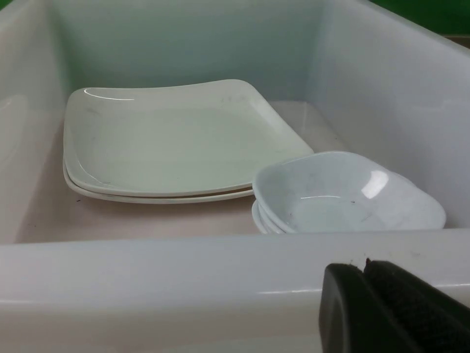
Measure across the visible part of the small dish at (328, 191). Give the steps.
Physical span: about 12.3 cm
Edges: (254, 193), (420, 190)
Apparent span = sqrt((420 - 254)^2 + (193 - 190)^2) = 166 px
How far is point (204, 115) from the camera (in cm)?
53.3
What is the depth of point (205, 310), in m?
0.134
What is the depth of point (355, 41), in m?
0.471
